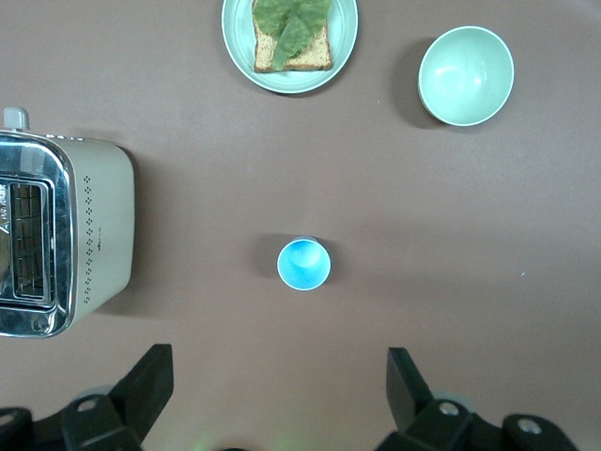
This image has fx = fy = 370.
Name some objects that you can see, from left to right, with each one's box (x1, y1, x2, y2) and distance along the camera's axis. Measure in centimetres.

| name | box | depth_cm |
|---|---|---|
| white toaster | [0, 107, 134, 338] | 42.4 |
| mint green plate | [222, 0, 358, 94] | 54.1 |
| bread slice | [253, 19, 332, 72] | 54.0 |
| green lettuce leaf | [253, 0, 331, 70] | 51.8 |
| blue cup | [277, 236, 331, 290] | 61.3 |
| mint green bowl | [418, 26, 515, 126] | 55.2 |

